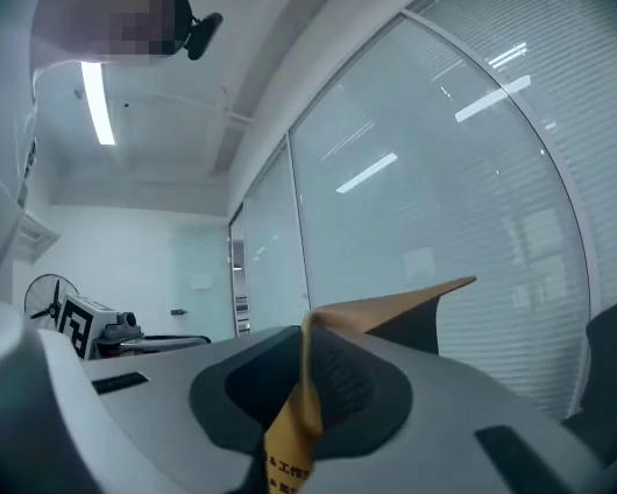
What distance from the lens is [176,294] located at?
2062mm

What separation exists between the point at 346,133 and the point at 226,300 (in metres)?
2.594

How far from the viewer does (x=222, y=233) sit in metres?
2.662

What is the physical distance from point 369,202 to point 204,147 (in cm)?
287.5

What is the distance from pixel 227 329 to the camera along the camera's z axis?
7.738 ft

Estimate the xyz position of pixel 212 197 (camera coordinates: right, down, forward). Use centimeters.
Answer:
(-162.9, -82.8, 269.1)

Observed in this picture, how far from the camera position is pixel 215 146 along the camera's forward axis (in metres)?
2.192

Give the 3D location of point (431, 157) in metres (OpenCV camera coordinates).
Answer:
(0.389, -0.277, 0.450)

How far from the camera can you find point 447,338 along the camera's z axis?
40.5 centimetres

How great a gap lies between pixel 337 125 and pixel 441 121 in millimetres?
532

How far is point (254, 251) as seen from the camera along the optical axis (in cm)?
165.8

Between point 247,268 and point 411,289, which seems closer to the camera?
point 411,289

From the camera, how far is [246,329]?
249.2 centimetres

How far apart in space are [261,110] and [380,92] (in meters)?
1.763

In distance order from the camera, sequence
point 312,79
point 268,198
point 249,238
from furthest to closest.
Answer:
1. point 249,238
2. point 268,198
3. point 312,79

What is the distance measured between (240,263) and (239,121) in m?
2.028

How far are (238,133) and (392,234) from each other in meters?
2.740

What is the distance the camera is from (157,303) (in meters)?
1.889

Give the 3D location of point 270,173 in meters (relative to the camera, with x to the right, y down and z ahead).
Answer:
(-0.336, -0.655, 1.463)

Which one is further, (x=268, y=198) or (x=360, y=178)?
(x=268, y=198)

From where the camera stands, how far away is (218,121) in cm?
179.6

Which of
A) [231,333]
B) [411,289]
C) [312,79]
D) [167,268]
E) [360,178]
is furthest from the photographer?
[231,333]

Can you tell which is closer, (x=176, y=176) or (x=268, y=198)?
(x=268, y=198)
